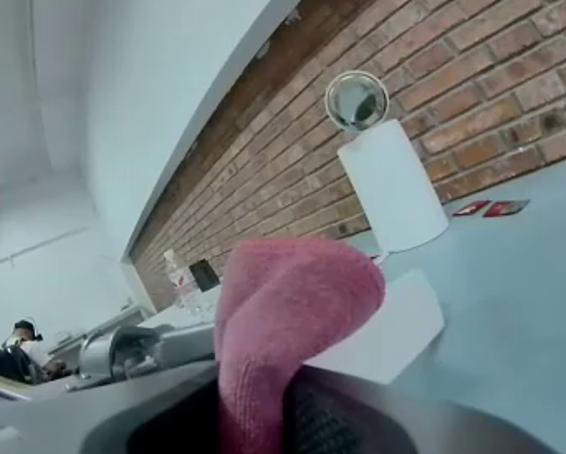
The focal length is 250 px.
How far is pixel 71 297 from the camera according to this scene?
2544 millimetres

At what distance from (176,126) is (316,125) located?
0.632m

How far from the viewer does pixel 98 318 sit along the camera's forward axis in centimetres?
268.1

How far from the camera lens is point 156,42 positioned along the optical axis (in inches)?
35.11

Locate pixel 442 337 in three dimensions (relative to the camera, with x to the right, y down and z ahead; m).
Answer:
(0.133, 0.088, 0.179)

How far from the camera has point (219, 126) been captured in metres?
1.016

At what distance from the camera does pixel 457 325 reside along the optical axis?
0.182 m

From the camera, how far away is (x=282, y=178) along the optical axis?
89.1 cm

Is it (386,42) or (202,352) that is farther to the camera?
(386,42)

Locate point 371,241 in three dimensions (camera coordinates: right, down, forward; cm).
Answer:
(21.5, 3.3, 59.6)

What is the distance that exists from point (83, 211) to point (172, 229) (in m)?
2.449

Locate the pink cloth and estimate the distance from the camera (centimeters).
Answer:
(275, 353), 8.1 centimeters

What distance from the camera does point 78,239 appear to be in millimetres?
2826

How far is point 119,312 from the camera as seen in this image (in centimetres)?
290.1

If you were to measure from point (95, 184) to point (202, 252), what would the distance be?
2.262 meters

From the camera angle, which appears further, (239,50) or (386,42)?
(239,50)

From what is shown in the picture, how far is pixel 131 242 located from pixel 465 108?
2879mm

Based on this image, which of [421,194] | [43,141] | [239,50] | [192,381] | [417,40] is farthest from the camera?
[43,141]
